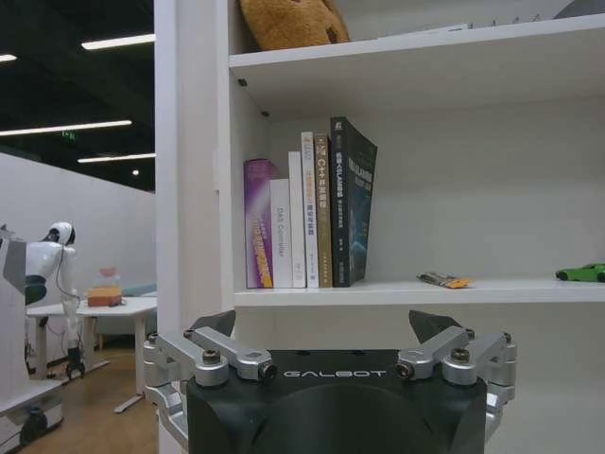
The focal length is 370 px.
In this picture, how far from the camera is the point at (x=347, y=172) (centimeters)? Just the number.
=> 56.9
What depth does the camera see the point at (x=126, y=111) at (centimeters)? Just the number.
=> 583.9
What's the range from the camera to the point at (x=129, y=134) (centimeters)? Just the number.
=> 629.7
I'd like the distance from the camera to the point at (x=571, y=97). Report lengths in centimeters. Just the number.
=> 67.7
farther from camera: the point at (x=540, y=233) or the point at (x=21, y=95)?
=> point at (x=21, y=95)
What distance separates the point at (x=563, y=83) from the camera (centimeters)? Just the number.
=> 61.8
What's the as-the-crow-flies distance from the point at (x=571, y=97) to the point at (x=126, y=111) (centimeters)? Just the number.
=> 634.2
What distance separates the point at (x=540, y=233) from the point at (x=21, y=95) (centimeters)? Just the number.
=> 726.6
